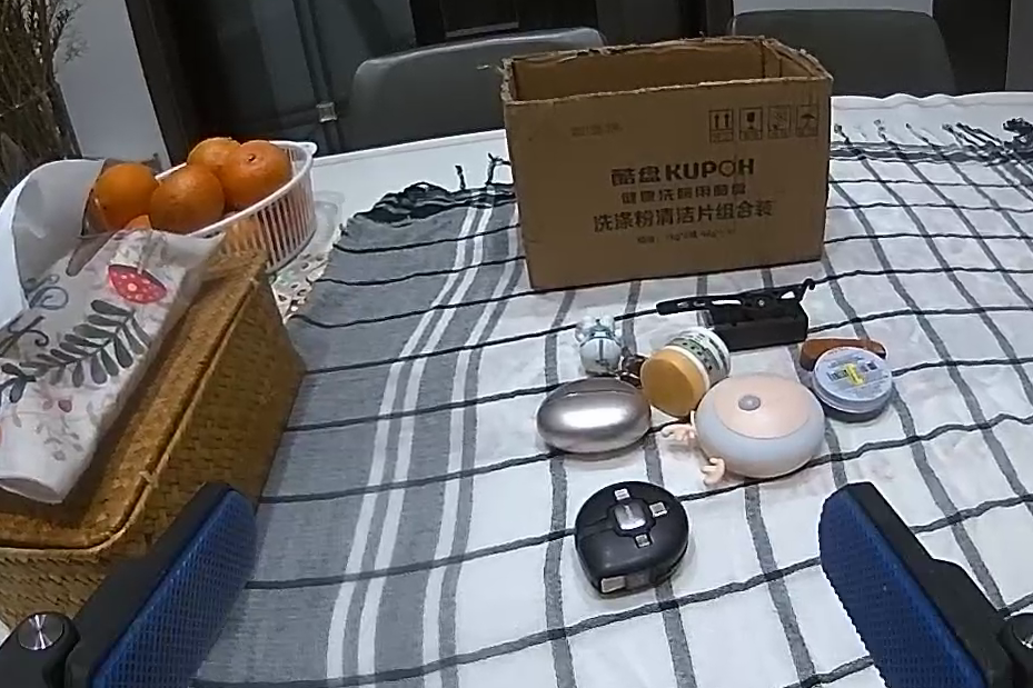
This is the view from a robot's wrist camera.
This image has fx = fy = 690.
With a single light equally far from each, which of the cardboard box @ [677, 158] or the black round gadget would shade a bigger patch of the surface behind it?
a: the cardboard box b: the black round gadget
a: the cardboard box
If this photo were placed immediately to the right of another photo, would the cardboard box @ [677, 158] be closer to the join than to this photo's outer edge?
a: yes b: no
b: no
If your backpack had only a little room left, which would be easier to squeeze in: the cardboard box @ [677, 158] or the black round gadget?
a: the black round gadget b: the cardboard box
a: the black round gadget
